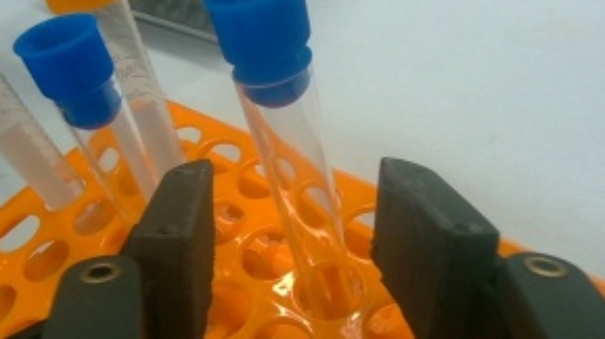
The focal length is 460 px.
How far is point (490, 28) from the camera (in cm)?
26.3
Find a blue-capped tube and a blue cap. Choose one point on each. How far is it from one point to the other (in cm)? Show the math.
Blue-capped tube: at (256, 5), depth ~ 6.7 cm
Blue cap: at (61, 51), depth ~ 8.2 cm
Offset in the image plane ~ 3.5 cm
Depth offset = 8.2 - 6.7 = 1.5 cm
Total distance = sqrt(offset in the image plane**2 + depth offset**2) = sqrt(3.5**2 + 1.5**2) = 3.8 cm
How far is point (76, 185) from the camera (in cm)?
17.1
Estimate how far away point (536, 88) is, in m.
0.223
